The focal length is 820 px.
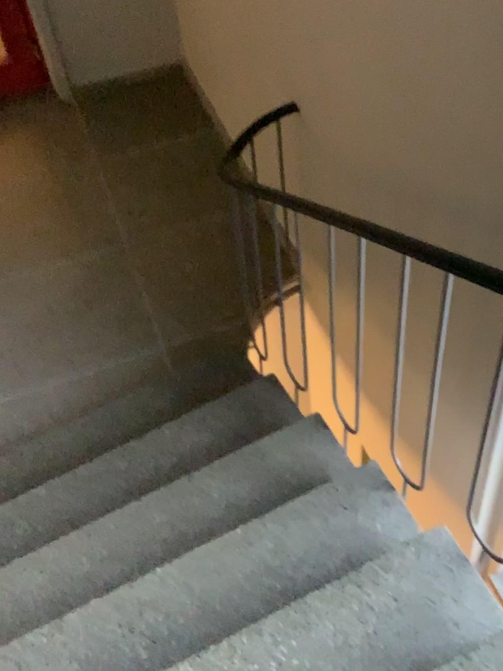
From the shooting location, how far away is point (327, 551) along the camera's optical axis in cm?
219

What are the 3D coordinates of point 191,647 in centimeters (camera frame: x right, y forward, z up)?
(-14, 208, -76)

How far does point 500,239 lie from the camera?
71.0 inches

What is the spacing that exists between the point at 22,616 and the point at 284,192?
1626 mm

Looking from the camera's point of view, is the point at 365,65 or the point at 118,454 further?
the point at 118,454

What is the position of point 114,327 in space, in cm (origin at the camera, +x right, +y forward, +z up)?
(-58, 357, 3)

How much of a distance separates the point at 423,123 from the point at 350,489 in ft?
3.41

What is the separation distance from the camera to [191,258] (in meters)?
3.79

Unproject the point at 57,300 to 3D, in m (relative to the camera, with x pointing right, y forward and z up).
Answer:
(-0.86, 3.71, 0.16)

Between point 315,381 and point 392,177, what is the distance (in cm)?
72

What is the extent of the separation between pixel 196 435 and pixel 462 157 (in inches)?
55.8

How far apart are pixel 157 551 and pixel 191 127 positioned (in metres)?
2.71

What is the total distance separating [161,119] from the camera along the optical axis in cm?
452

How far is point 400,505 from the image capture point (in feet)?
7.26

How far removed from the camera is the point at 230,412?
2.94 m

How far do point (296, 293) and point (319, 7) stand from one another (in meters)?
0.86

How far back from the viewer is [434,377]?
243cm

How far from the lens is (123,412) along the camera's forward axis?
317 cm

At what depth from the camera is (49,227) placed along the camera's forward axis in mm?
4034
